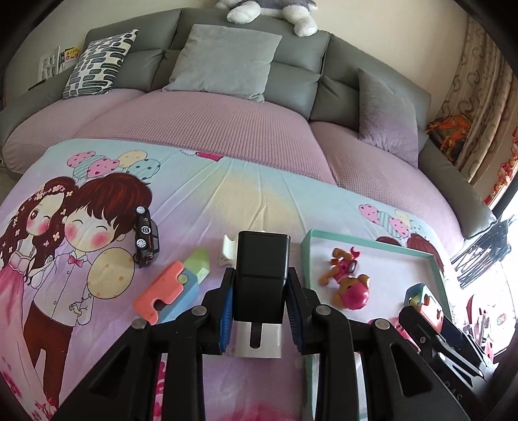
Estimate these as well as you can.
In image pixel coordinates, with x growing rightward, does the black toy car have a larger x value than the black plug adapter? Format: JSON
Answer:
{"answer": "no"}
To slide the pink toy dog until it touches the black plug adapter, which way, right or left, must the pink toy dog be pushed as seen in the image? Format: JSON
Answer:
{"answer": "left"}
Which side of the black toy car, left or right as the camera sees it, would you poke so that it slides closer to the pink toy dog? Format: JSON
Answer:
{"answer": "left"}
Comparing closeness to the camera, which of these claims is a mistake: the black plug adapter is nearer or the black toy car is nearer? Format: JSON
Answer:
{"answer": "the black toy car is nearer"}
